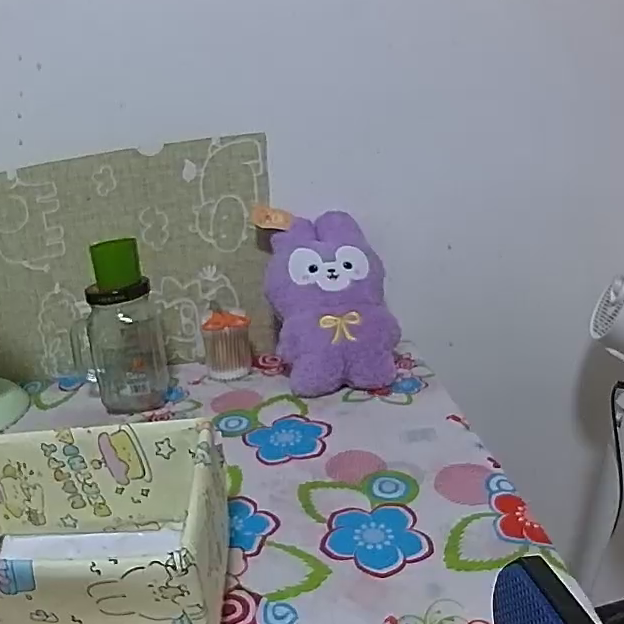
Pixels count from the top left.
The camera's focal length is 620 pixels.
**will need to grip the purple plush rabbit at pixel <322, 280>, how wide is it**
119 mm

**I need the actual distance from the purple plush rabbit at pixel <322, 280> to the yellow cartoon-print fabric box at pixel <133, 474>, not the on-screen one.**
339 mm

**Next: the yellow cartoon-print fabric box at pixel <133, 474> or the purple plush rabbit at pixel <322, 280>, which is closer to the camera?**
the yellow cartoon-print fabric box

